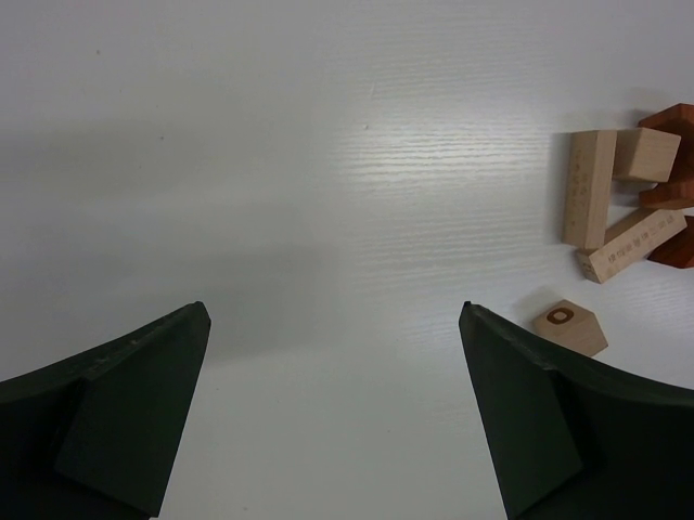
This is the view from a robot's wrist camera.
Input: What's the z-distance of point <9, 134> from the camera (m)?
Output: About 0.226m.
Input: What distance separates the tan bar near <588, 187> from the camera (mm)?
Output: Close to 269mm.
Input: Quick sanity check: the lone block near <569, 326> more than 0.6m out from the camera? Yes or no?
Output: No.
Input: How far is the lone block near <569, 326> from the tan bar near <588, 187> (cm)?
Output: It's about 9.2cm.
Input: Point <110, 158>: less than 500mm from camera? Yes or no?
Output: Yes.
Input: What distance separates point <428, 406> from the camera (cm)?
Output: It's roughly 30.6cm from the lens.
